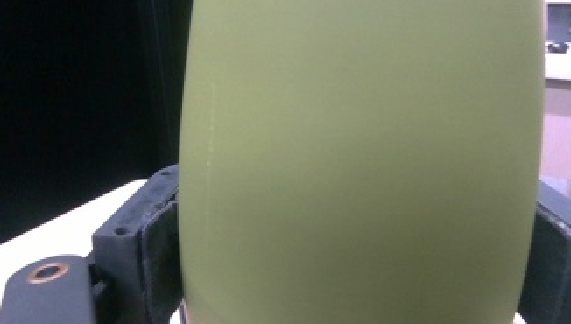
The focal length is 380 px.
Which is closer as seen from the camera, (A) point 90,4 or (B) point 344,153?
(B) point 344,153

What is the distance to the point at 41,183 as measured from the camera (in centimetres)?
122.5

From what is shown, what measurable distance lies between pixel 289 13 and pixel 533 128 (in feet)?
0.129

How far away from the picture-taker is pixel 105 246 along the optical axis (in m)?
0.070

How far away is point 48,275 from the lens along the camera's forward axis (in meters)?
0.066

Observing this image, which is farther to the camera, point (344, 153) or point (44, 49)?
point (44, 49)

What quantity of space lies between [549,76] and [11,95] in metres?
1.634

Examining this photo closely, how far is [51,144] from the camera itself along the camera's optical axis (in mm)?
1229

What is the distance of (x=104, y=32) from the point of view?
1.306 m

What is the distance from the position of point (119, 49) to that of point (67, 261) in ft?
4.828

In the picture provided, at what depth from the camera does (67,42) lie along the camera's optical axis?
1210 mm

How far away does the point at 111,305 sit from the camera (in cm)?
7.1

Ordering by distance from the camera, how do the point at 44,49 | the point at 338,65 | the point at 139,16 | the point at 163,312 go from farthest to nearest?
the point at 139,16 → the point at 44,49 → the point at 163,312 → the point at 338,65

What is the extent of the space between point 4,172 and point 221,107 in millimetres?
1334

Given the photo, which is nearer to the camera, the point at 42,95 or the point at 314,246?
the point at 314,246

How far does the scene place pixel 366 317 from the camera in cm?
6.0

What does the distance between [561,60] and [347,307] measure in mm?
1516

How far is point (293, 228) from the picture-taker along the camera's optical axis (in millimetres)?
58

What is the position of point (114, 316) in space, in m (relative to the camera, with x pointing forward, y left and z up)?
(0.073, 0.032, -0.029)

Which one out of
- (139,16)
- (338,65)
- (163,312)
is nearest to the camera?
(338,65)

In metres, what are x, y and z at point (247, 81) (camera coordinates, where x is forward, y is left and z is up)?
(0.056, 0.005, 0.012)

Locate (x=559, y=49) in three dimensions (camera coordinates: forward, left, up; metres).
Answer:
(1.280, -0.964, 0.395)
